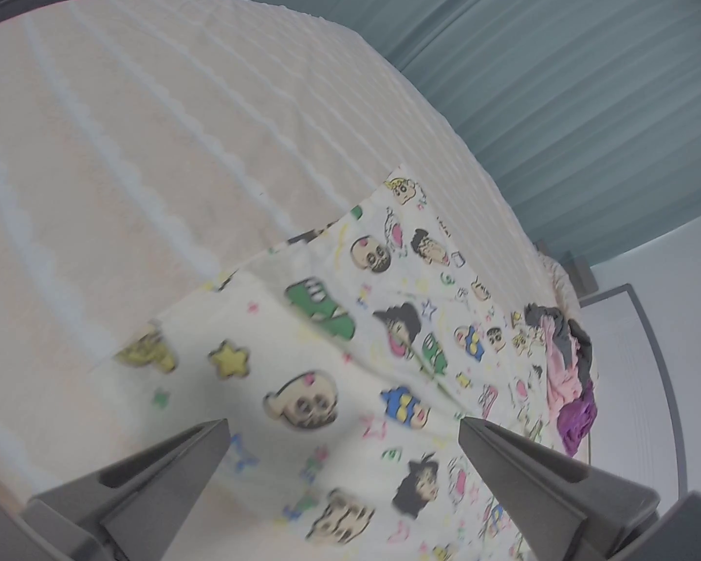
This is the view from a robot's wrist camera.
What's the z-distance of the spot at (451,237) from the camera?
413 millimeters

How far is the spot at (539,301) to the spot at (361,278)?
815 millimeters

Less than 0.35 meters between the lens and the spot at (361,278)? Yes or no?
Yes

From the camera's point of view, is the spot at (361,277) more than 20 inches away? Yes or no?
No

